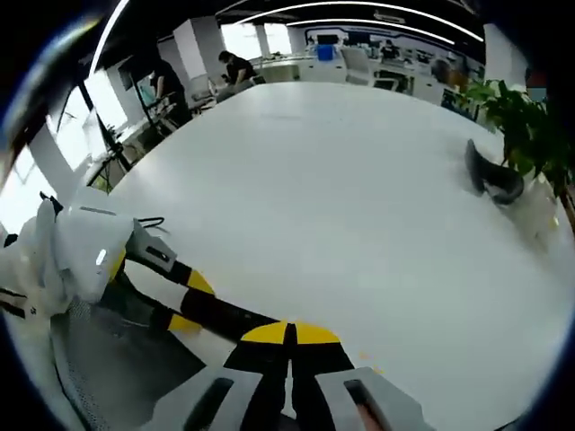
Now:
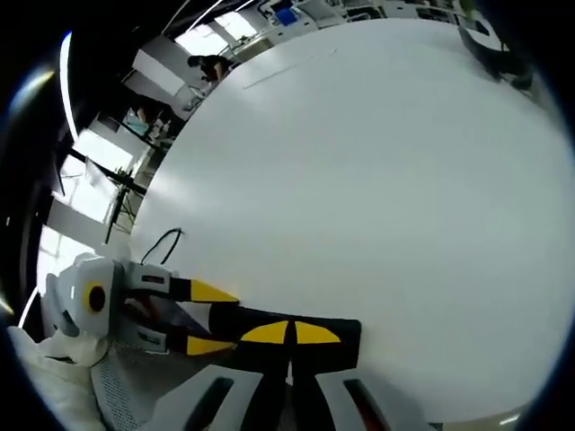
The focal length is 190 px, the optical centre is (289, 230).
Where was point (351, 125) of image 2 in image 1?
[337, 202]
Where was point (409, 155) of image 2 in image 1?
[371, 245]
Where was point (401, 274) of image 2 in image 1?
[337, 328]
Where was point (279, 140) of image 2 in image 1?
[275, 190]
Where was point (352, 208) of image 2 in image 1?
[315, 272]
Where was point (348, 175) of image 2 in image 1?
[320, 245]
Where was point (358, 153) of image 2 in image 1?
[333, 230]
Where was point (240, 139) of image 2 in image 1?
[240, 169]
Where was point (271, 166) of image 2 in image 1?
[261, 211]
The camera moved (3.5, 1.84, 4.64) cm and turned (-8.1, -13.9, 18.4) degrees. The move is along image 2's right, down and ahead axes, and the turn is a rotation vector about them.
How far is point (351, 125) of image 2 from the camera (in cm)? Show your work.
In image 1: (337, 202)
Lens distortion: too large to triangulate
Depth by eye ~ 18.9 cm
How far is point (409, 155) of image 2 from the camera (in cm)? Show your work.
In image 1: (371, 245)
Lens distortion: too large to triangulate
Depth by eye ~ 14.2 cm
